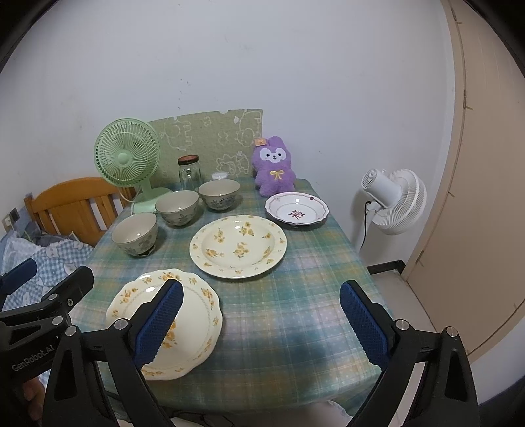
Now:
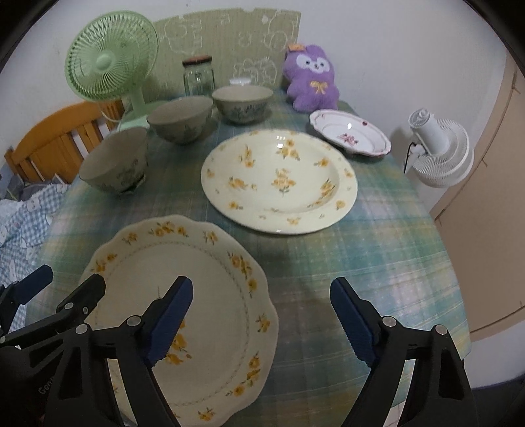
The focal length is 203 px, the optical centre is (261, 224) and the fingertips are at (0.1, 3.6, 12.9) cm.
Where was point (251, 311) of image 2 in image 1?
[211, 317]
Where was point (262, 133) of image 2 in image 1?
[230, 219]
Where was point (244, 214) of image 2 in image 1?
[211, 269]
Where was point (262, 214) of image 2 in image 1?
[221, 268]
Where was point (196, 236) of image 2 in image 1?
[185, 280]
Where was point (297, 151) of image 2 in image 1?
[252, 230]
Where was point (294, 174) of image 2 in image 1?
[248, 245]
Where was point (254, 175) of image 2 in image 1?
[223, 247]
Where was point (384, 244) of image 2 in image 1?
[308, 284]
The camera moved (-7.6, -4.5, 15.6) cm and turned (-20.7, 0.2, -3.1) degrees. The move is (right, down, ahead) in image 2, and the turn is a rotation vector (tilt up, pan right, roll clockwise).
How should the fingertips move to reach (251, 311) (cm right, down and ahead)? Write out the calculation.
Match in image 1: (211, 317)
Lens distortion: too large to triangulate
Depth ≈ 16.5 cm
Right of the camera ≈ -0.9 cm
Down from the camera ≈ 7.6 cm
Offset = (right, down, depth) − fingertips = (-0.9, 7.6, 16.5) − (0.1, 3.6, 12.9) = (-1.0, 4.0, 3.6) cm
Between the fingers? no
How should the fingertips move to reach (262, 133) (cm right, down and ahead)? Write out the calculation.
Match in image 1: (230, 219)
Lens distortion: small
With the camera's turn undone = (230, 219) rotated by (20.7, -0.2, 3.1) degrees = (229, 140)
Parallax in x = 229 − 262 = -33 px
Pixels from centre = 229 − 261 = -32 px
Depth = (focal length × move right − pixels from centre × move ahead) / parallax = (203 × (-7.6) − (-32) × 15.6) / (-33) = (-1542.8 − (-499.2)) / (-33) = -1043.6 / (-33) = 31.6 cm
Right of the camera ≈ 0.1 cm
Down from the camera ≈ -15.2 cm
Offset = (right, down, depth) − fingertips = (0.1, -15.2, 31.6) − (0.1, 3.6, 12.9) = (0.0, -18.8, 18.7) cm
Between the fingers? no
